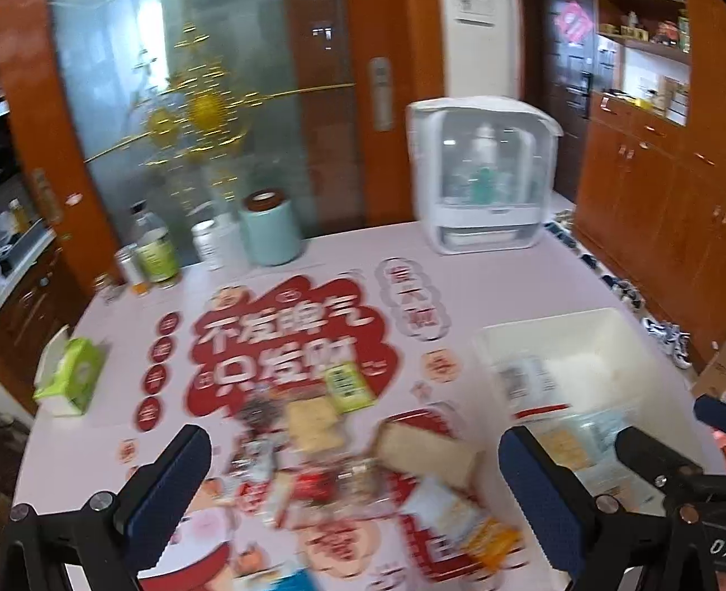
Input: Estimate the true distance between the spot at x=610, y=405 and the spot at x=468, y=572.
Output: 29.6 cm
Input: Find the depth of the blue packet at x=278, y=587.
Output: 24.2 cm
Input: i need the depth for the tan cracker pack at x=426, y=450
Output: 35.0 cm
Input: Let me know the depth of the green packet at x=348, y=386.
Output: 42.3 cm
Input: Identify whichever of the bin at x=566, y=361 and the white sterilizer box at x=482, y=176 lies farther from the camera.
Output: the white sterilizer box
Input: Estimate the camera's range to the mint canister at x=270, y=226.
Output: 62.4 cm
